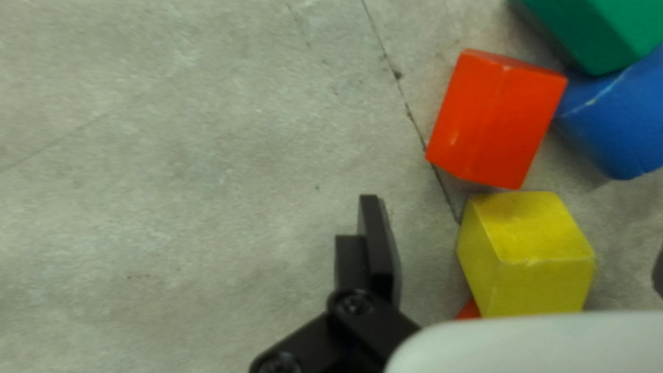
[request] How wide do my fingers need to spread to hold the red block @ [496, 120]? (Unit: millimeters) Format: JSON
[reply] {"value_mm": 35}
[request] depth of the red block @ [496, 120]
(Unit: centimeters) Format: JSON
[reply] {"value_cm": 17}
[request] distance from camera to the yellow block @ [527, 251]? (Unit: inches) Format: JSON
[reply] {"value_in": 8}
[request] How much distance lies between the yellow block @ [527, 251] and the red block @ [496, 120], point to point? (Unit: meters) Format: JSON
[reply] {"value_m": 0.06}
